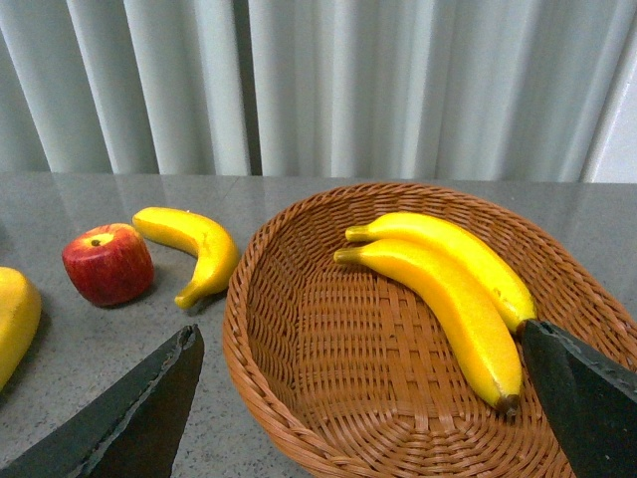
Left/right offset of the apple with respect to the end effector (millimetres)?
Left by 186mm.

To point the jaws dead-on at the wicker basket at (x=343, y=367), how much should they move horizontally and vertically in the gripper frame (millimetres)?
Right by 9mm, down by 144mm.

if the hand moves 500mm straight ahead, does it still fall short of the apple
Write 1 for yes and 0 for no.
0

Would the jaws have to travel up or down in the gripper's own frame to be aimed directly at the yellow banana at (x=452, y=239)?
Down.

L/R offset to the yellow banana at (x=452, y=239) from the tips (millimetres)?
Right by 113mm.

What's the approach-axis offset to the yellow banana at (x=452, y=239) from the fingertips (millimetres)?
239mm.

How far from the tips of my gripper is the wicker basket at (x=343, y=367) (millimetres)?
188mm.

